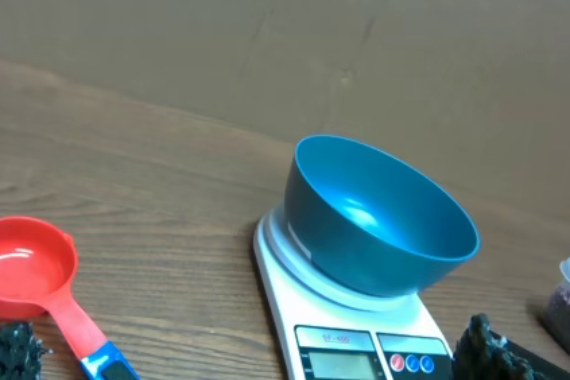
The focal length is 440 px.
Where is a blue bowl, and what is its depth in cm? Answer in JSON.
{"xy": [357, 245], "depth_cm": 30.9}
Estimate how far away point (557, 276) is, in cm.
62.3
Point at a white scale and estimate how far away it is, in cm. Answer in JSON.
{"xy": [367, 353], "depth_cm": 32.2}
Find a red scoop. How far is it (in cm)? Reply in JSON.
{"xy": [19, 259], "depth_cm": 28.2}
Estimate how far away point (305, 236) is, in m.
0.340
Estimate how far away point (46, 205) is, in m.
0.353
